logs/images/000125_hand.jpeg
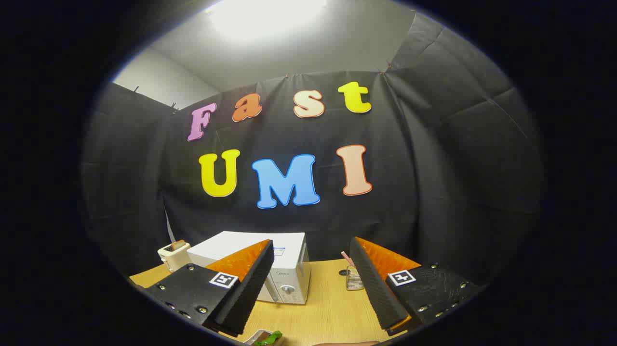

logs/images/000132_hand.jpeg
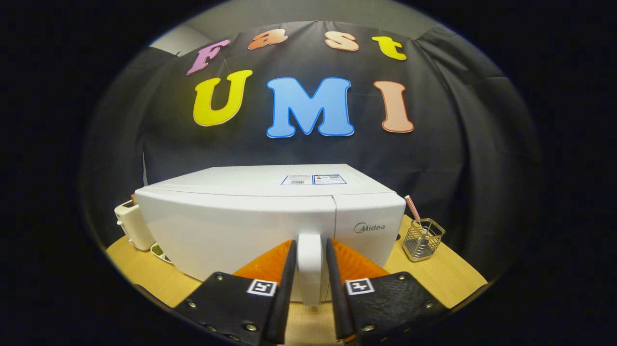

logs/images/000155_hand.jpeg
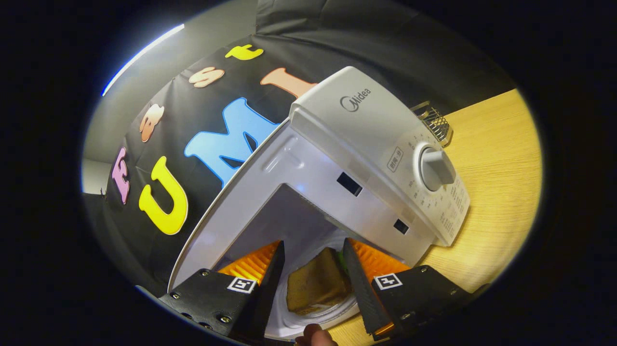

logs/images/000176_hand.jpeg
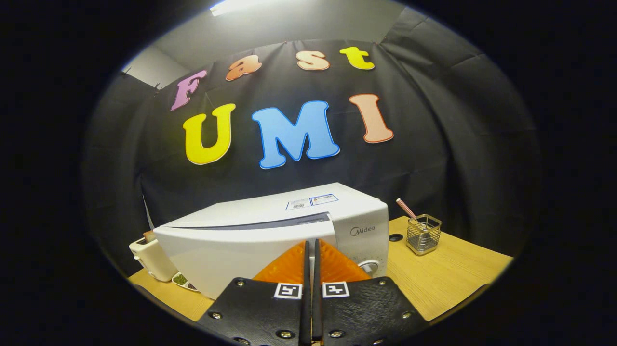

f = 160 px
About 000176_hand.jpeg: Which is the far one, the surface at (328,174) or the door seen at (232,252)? the surface at (328,174)
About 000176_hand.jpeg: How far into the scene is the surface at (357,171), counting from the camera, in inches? approx. 24.6 inches
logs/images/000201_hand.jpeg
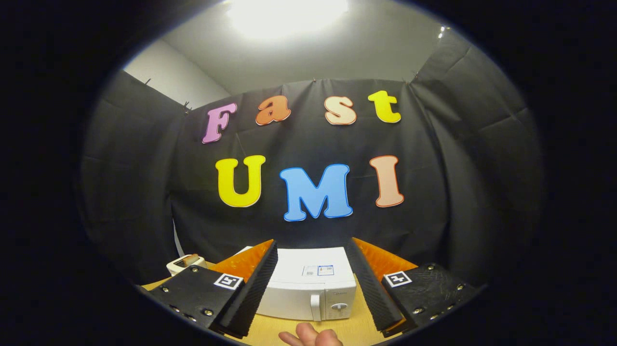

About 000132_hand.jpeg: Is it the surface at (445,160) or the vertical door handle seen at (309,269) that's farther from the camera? the surface at (445,160)
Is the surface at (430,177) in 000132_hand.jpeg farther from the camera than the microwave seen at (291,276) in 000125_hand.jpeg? yes
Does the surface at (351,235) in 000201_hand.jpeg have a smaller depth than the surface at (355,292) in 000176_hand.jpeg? no
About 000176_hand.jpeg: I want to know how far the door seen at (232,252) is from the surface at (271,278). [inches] approx. 3.8 inches
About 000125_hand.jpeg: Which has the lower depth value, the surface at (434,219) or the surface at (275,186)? the surface at (434,219)
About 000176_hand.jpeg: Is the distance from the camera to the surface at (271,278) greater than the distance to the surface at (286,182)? no
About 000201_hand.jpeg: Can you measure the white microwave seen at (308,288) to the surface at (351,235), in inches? approx. 18.1 inches
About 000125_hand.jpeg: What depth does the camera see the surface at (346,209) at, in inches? approx. 29.7 inches
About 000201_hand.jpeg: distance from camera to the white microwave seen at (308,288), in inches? approx. 11.0 inches
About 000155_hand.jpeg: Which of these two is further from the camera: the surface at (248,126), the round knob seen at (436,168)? the surface at (248,126)
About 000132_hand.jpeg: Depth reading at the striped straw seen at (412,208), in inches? approx. 12.8 inches
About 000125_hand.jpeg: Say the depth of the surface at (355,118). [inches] approx. 30.6 inches
